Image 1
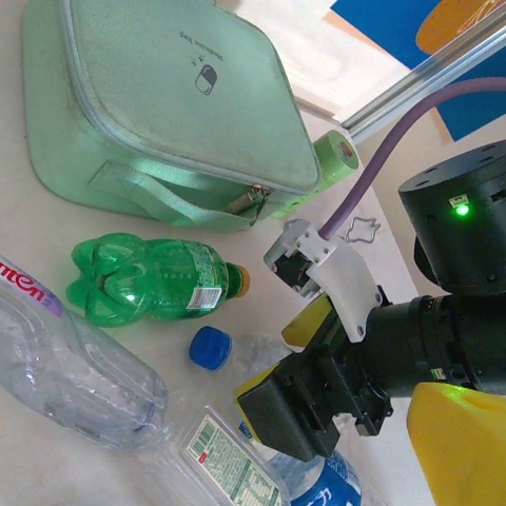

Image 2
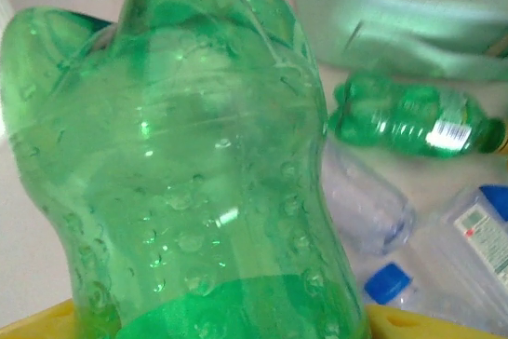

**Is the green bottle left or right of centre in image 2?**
right

